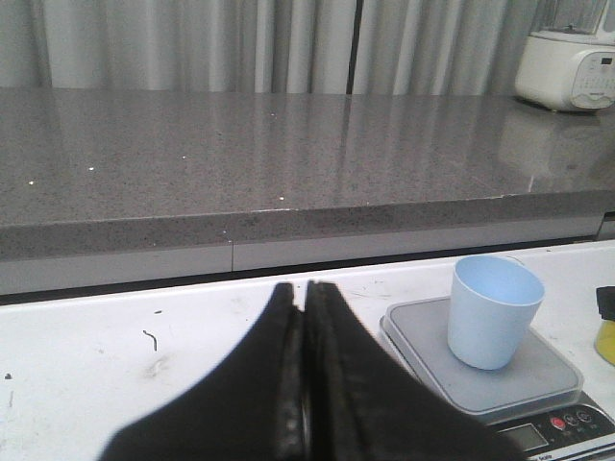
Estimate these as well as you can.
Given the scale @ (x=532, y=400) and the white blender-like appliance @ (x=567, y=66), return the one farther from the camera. The white blender-like appliance.
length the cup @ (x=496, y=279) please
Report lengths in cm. 10.3 cm.
